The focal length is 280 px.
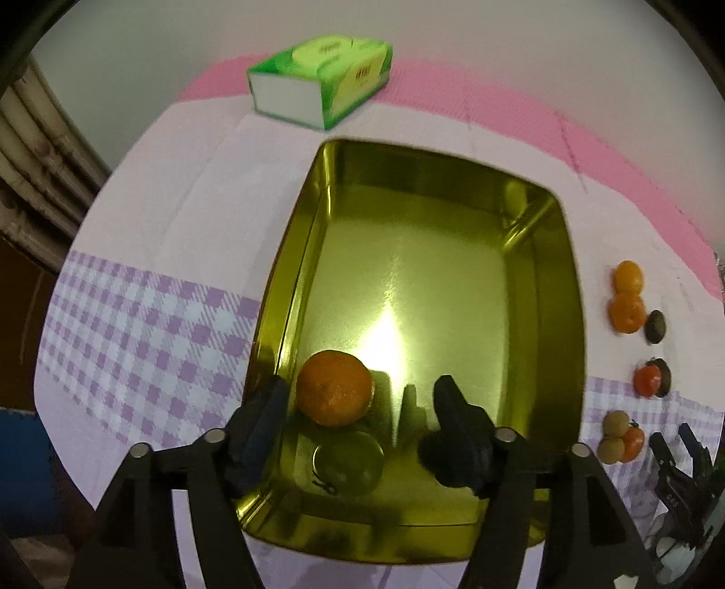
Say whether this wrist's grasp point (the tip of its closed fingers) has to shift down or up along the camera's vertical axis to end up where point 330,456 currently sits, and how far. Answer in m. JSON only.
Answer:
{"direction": "down", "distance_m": 0.037}

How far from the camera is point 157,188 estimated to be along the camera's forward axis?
20.2cm

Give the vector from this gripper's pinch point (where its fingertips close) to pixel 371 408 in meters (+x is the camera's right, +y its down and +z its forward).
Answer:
(0.007, 0.023, 0.025)

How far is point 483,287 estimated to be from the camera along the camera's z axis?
18.1 centimetres

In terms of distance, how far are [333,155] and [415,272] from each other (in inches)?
3.78

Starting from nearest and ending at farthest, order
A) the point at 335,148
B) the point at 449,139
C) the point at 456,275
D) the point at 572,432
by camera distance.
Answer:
the point at 572,432 < the point at 335,148 < the point at 456,275 < the point at 449,139

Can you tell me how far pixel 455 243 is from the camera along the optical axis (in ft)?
0.621

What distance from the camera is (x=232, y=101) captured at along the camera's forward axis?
24.5 cm

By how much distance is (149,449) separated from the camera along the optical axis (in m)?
0.061

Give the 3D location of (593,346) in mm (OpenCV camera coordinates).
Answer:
(195, 32, 172)

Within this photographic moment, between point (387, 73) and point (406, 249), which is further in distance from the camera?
point (387, 73)

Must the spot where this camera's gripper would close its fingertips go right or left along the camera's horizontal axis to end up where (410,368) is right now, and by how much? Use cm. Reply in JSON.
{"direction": "right", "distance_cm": 3.0}

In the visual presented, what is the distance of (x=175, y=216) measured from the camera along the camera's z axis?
0.191m

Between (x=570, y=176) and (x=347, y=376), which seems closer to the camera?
(x=347, y=376)

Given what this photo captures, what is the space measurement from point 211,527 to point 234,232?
7.46 inches

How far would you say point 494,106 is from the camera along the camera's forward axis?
10.19 inches

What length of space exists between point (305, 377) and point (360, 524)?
100 mm

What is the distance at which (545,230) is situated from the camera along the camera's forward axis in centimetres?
17.1

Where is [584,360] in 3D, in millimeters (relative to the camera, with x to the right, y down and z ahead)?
(126, 29, 118)

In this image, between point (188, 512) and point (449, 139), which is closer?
point (188, 512)

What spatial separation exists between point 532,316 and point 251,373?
18.5 centimetres

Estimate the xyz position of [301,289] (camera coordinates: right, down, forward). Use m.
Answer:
(-0.037, -0.012, 0.171)

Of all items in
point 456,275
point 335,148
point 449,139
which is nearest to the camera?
point 335,148

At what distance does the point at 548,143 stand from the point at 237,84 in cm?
41.5

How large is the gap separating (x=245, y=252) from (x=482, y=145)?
0.803ft

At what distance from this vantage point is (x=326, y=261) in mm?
180

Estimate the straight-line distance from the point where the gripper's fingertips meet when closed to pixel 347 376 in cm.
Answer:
0.6
